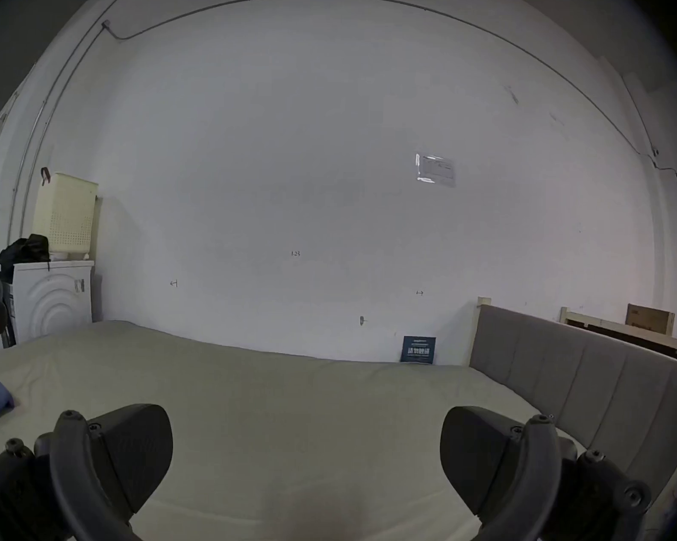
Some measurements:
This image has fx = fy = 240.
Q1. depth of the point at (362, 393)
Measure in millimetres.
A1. 721 millimetres

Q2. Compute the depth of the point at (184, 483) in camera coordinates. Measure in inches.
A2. 9.7 inches

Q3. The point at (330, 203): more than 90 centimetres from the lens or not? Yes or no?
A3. yes

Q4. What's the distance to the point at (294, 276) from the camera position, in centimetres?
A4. 108.6 centimetres

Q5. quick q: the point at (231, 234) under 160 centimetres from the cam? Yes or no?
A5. yes

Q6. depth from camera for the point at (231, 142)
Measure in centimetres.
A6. 105.8 centimetres

